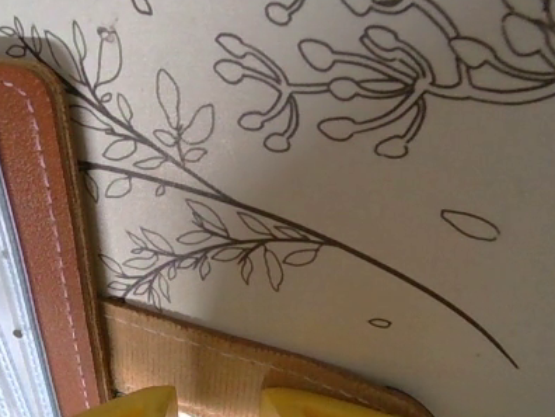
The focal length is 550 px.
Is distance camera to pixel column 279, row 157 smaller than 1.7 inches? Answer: no
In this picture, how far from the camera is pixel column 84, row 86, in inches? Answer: Somewhere near 3 inches.
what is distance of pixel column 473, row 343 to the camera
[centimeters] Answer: Around 8 centimeters.
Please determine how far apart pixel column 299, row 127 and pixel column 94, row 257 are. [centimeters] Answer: ~4 centimeters
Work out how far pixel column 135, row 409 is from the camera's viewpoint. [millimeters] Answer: About 80 millimeters.
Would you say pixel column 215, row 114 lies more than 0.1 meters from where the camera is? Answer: no
